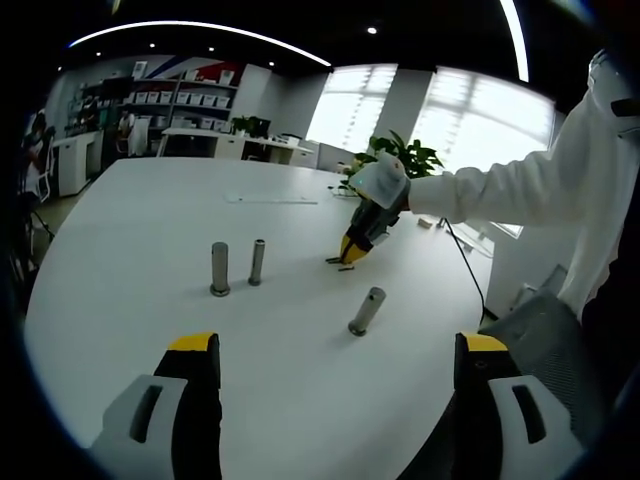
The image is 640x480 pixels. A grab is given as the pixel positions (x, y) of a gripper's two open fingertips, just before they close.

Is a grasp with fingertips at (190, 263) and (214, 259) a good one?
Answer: No

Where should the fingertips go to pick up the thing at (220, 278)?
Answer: [[203, 263], [236, 273]]

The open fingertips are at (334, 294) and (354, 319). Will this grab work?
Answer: No

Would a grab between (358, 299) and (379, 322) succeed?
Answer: Yes

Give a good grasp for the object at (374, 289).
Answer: [[352, 302], [382, 319]]

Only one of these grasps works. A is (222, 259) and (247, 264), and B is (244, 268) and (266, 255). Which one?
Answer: B

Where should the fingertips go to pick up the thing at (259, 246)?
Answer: [[244, 260], [269, 264]]

